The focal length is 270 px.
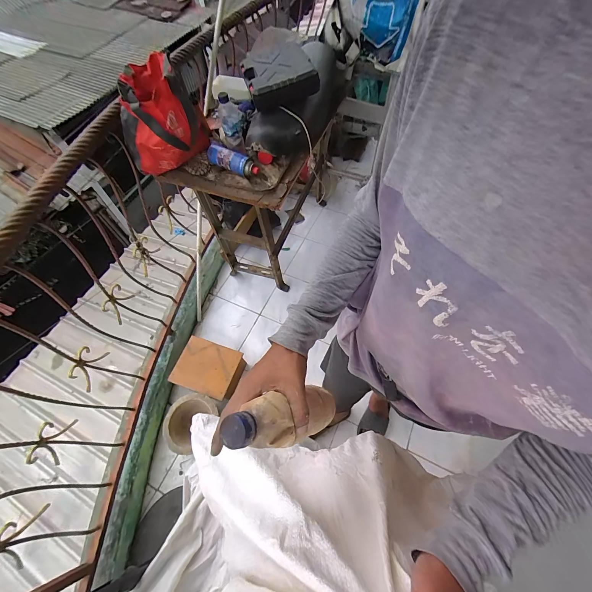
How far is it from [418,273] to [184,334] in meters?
1.390

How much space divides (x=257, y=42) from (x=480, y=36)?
4.269ft

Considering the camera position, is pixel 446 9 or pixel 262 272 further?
pixel 262 272

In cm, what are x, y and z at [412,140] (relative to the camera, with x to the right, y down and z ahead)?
(8.8, -11.7, 20.6)

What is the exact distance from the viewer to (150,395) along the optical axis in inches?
48.98

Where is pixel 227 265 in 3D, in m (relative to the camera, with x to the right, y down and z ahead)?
(-0.412, -0.183, 1.657)

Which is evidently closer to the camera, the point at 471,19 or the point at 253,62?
the point at 471,19

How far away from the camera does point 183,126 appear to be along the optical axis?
884mm

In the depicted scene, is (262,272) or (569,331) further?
(262,272)

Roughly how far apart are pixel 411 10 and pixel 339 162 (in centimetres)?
116.7

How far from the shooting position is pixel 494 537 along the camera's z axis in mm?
276

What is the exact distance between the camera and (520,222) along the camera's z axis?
0.168 metres

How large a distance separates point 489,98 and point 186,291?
1.473 meters

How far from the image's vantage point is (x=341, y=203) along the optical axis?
1.959 m

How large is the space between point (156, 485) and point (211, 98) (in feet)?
5.481

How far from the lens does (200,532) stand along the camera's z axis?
0.894 meters

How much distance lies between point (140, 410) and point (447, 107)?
1434 mm

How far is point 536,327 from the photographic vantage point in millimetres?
194

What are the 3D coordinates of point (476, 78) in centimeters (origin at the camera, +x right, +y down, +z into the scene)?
(10.8, -13.0, 16.4)

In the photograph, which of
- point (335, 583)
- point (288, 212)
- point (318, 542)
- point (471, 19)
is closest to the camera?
point (471, 19)

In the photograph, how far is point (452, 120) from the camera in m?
0.180

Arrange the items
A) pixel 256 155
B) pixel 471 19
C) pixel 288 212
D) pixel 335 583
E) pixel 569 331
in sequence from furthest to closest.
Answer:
pixel 288 212 > pixel 256 155 > pixel 335 583 > pixel 569 331 > pixel 471 19

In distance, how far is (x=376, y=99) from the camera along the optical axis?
1.677m
